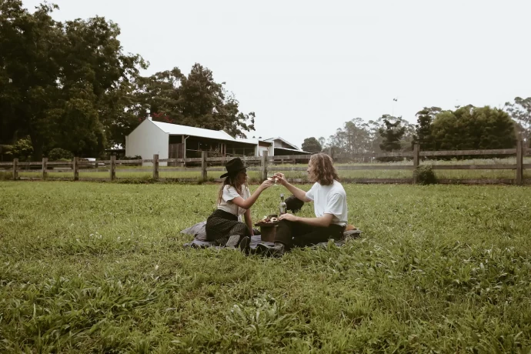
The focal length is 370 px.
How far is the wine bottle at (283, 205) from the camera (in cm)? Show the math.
Edge pixels: (282, 193), (283, 214)
Actual size ≈ 24.7 cm
Apparent size = √((283 − 282)² + (214 − 193)²) = 21 px
Distance = focal length × actual size / apparent size = 370 × 24.7 / 21 = 435.2 cm
